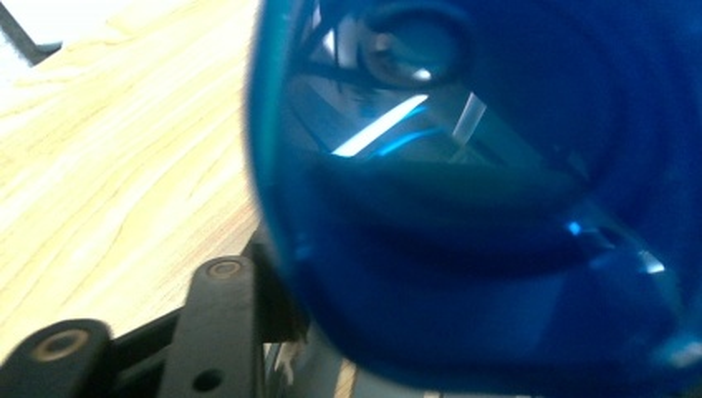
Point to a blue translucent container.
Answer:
(464, 218)

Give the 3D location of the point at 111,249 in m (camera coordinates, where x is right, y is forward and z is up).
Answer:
(-0.127, 0.189, -0.027)

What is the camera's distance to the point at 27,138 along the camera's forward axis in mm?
213

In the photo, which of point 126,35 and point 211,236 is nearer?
point 211,236

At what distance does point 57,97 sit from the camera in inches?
8.73

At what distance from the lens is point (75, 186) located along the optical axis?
0.662 feet

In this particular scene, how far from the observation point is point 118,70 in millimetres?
228

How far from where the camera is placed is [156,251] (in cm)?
18.9

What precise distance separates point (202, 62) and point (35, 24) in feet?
3.79

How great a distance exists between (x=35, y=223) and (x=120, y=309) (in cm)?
7.2

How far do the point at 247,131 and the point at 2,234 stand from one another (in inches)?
5.58

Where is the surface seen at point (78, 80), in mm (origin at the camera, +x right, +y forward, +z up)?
(-173, 226, 75)

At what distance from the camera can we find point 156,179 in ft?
0.66

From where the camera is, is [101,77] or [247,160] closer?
[247,160]

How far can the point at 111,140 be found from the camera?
0.21 m

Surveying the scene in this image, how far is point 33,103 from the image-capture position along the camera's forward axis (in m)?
0.22

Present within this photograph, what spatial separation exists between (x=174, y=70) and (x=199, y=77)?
18 mm
